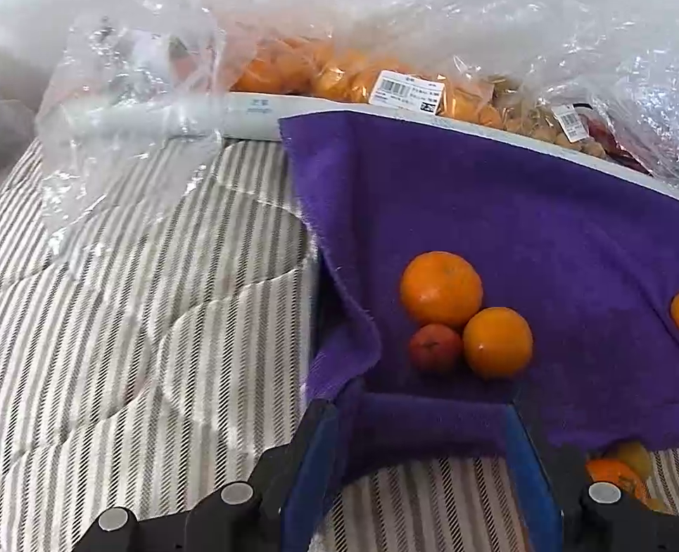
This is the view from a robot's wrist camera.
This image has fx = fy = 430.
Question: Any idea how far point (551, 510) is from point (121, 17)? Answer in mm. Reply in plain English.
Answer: ~360 millimetres

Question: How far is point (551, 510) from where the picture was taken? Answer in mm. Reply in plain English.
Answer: Approximately 65 millimetres.

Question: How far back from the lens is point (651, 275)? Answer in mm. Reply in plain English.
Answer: Looks like 257 millimetres.

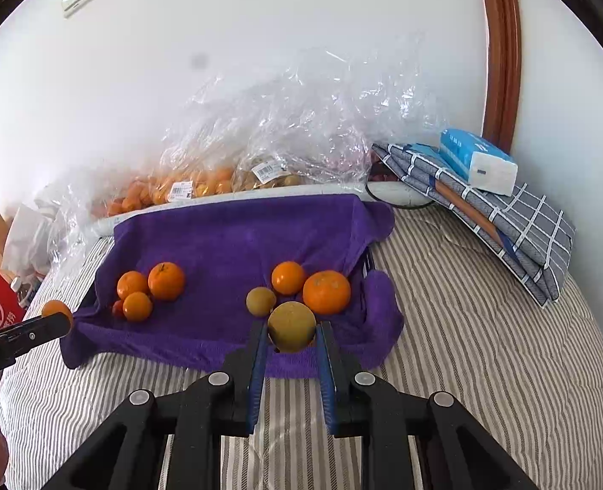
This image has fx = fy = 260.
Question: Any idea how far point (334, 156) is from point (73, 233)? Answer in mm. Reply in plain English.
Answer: ~446 millimetres

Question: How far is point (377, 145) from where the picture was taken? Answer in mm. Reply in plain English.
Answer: Approximately 355 millimetres.

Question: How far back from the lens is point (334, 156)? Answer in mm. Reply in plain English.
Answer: Looks like 351 millimetres.

